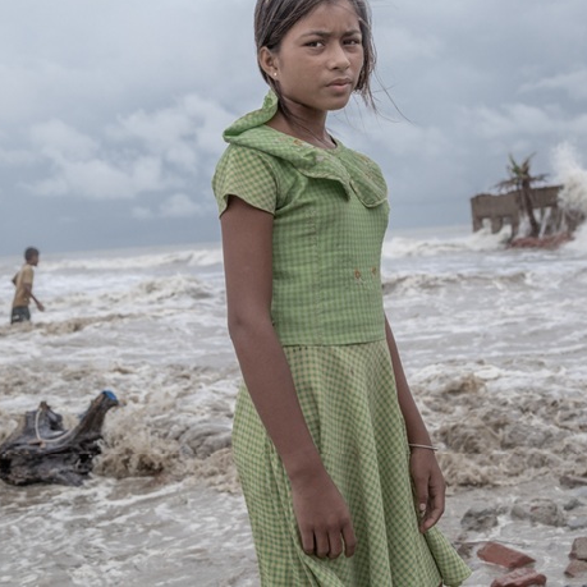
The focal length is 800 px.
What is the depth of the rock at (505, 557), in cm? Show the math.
Opposite edges: (480, 546), (532, 565)
Physical size ≈ 19.5 cm
Apparent size = √((532 - 480)² + (565 - 546)²) = 55 px
Distance from the camera = focal length · physical size / apparent size = 800 · 19.5 / 55 = 283.6 cm
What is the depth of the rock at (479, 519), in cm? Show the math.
Opposite edges: (460, 520), (497, 519)
Physical size ≈ 15.2 cm
Apparent size = √((497 - 460)² + (520 - 519)²) = 37 px
Distance from the camera = focal length · physical size / apparent size = 800 · 15.2 / 37 = 328.6 cm
